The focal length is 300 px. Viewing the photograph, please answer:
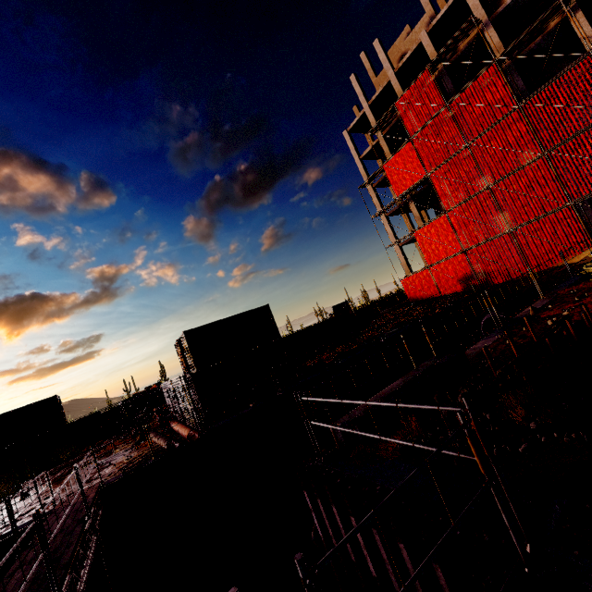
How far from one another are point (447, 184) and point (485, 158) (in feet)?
11.3

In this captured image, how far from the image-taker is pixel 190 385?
18.1 meters

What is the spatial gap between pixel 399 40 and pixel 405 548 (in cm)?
4972

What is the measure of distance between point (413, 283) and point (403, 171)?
11.7 metres

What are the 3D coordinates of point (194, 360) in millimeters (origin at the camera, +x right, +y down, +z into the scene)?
(-6207, 3940, 18141)

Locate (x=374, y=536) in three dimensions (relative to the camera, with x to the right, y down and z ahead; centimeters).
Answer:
(117, 360, 444)

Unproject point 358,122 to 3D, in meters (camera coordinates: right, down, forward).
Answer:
(7.67, -21.30, 36.34)

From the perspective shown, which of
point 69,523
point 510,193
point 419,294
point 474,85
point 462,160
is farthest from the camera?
point 419,294

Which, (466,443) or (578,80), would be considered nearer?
(466,443)

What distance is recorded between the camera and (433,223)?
29078 mm

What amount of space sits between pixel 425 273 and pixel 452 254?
11.7ft

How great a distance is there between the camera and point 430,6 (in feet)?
97.3

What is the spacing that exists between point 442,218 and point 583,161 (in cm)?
1078

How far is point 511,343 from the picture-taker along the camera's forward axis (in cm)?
652

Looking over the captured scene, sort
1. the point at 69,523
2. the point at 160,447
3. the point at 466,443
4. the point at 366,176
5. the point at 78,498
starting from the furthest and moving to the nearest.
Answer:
the point at 366,176 → the point at 160,447 → the point at 78,498 → the point at 69,523 → the point at 466,443

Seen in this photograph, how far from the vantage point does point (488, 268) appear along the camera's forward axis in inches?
1097

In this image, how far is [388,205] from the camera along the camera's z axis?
107 feet

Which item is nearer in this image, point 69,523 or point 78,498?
point 69,523

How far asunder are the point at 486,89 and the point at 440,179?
7.85 meters

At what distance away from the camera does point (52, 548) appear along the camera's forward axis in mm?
6859

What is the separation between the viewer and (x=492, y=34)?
23266 millimetres

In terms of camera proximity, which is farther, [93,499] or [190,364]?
[190,364]

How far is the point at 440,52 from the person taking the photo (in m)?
24.7
